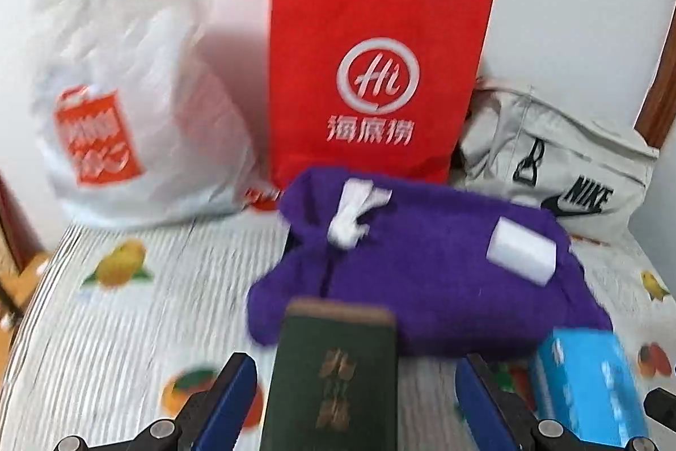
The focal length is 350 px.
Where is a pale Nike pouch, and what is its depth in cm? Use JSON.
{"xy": [561, 159], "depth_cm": 37.6}
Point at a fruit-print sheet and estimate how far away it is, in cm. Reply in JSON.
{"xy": [124, 357], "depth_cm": 24.5}
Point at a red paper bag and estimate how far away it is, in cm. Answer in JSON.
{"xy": [374, 74], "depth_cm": 31.9}
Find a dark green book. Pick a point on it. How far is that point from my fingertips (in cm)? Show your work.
Where the fingertips would meet: pixel (355, 359), depth: about 13.1 cm
Dark green book: pixel (331, 386), depth: about 20.0 cm
Forward = object depth - fingertip depth = 20.0 - 13.1 = 6.9 cm
Right of the fingertips: about -1.5 cm
Down from the fingertips: about 3.5 cm
Total distance = sqrt(forward^2 + right^2 + down^2) = sqrt(6.9^2 + (-1.5)^2 + 3.5^2) = 7.9 cm
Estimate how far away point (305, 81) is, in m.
0.319
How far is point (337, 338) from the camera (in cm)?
22.3
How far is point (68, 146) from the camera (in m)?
0.229
